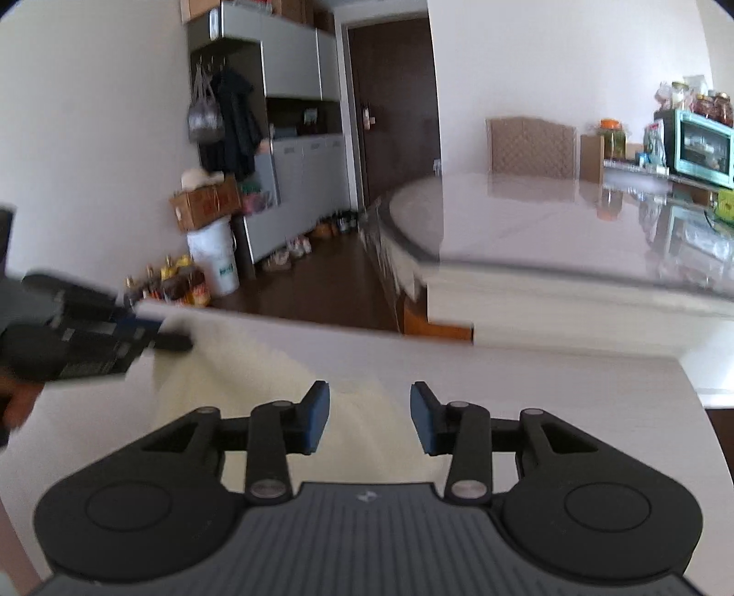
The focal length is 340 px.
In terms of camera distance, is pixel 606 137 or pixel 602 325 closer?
pixel 602 325

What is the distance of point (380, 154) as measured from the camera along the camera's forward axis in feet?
10.648

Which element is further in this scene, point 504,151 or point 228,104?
point 228,104

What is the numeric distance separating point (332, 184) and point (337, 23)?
1789mm

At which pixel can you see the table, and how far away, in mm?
[573,389], 263 mm

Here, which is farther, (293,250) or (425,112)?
(425,112)

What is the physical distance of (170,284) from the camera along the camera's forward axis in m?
1.652

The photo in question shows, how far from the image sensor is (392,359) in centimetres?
33.8

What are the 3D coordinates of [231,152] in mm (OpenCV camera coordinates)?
(-945, -1098, 2049)

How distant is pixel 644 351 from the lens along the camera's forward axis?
0.868 ft

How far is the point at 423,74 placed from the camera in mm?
2673

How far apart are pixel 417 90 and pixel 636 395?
3379 millimetres

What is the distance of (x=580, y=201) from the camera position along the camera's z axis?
0.541 m

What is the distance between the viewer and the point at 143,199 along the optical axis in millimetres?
1648

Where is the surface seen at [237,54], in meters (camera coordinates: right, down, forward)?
(-0.965, -1.905, 1.864)

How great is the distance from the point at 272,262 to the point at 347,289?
67.3 cm

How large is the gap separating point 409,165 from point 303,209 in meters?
1.213

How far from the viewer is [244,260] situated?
2.224m
